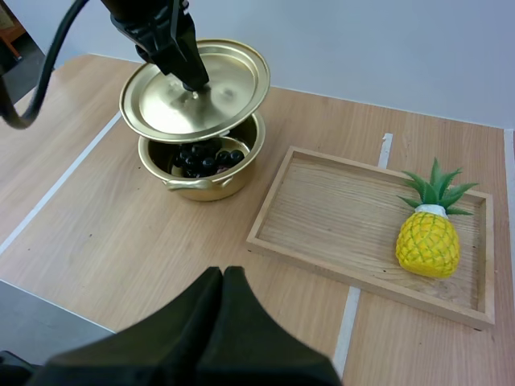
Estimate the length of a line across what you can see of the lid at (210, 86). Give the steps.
Real size ≈ 16.9 cm
Endpoints: (127, 123), (265, 63)
Size in pixels = √((265 − 127)² + (123 − 63)²) = 150 px
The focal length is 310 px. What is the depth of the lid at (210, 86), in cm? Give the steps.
Depth = focal length × real size ÷ size in pixels = 310 × 16.9 ÷ 150 = 34.9 cm
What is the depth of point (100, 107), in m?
0.558
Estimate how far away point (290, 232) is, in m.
0.381
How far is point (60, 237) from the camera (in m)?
0.411
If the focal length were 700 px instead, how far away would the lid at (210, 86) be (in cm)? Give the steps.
Depth = focal length × real size ÷ size in pixels = 700 × 16.9 ÷ 150 = 78.9 cm
